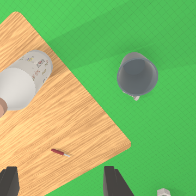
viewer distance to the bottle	36.5 centimetres
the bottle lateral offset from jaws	8.6 centimetres to the left
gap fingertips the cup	39.8 centimetres
